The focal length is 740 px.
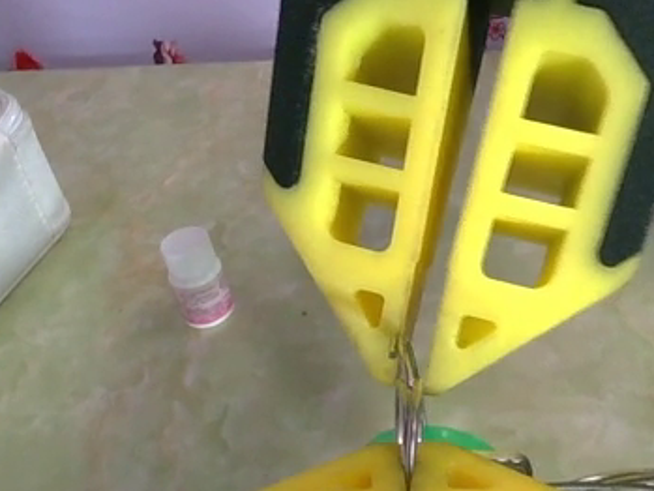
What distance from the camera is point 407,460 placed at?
0.085 meters

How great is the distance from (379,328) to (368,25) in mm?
45

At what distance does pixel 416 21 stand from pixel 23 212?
1.403 feet

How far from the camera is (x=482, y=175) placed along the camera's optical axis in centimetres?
10.0

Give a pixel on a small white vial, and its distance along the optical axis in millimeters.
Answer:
(195,276), 394 millimeters

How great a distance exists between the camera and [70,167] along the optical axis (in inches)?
23.37

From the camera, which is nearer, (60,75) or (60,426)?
(60,426)

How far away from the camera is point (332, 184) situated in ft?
0.358

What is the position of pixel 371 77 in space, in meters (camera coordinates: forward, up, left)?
(0.112, 0.026, -0.007)

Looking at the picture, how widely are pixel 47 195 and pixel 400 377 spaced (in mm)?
436

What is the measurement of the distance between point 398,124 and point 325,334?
0.297m

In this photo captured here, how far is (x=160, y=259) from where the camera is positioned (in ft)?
1.554

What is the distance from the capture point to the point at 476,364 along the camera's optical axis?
11.0cm

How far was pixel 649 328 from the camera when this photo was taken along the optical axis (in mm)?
354

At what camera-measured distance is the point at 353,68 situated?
0.349 ft

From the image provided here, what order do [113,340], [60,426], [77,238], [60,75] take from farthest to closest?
[60,75]
[77,238]
[113,340]
[60,426]

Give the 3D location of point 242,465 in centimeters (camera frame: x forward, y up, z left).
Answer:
(33.8, -9.7, 3.7)

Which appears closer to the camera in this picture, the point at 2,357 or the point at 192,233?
the point at 192,233
